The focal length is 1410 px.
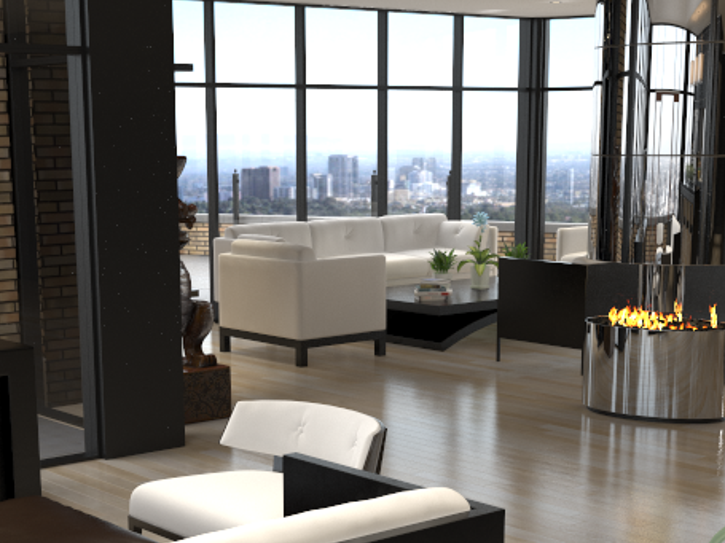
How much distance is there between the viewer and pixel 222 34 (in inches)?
485

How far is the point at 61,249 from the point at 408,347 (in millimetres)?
4355

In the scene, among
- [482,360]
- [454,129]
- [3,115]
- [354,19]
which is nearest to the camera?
[3,115]

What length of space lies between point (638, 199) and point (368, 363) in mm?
2796

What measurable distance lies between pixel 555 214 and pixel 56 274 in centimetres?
872

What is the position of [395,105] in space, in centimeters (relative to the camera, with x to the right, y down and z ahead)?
(31, -156, 1369)

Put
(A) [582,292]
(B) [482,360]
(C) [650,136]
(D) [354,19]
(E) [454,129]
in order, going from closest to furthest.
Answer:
(C) [650,136], (A) [582,292], (B) [482,360], (D) [354,19], (E) [454,129]

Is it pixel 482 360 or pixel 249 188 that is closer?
pixel 482 360

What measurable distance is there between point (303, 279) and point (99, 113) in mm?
3184

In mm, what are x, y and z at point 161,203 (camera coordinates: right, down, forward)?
(-1023, -345, 7213)

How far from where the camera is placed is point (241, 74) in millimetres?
12482

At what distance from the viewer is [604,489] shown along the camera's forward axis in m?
6.49

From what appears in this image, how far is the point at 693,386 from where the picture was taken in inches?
312

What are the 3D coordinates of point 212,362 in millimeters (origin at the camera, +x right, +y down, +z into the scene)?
(-869, 525, 8132)

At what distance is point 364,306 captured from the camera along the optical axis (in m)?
10.3

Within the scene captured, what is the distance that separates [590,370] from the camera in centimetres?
830

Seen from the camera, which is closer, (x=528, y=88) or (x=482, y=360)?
(x=482, y=360)

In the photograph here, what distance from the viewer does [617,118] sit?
8023mm

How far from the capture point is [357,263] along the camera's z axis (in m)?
10.2

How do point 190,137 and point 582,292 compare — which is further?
point 190,137

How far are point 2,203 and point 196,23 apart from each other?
18.7 ft

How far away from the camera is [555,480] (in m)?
6.68

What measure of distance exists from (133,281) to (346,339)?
10.8ft
